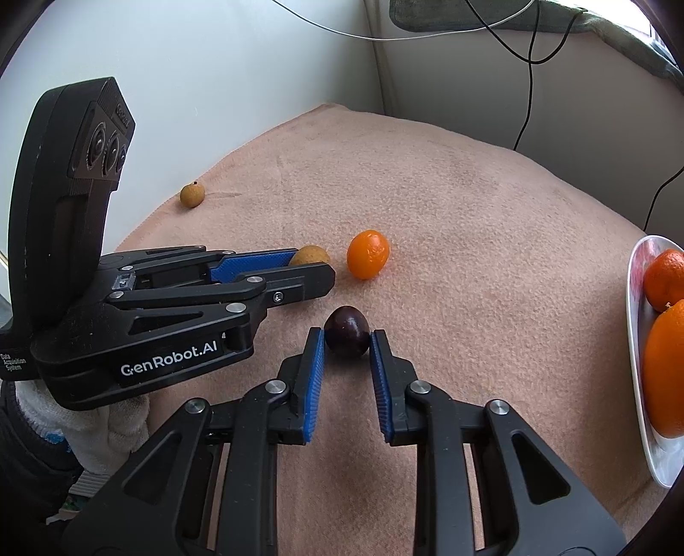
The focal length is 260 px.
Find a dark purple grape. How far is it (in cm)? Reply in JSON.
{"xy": [346, 336], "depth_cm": 11.7}
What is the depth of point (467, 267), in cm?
14.6
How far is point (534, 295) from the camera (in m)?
0.12
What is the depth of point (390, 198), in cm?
19.5
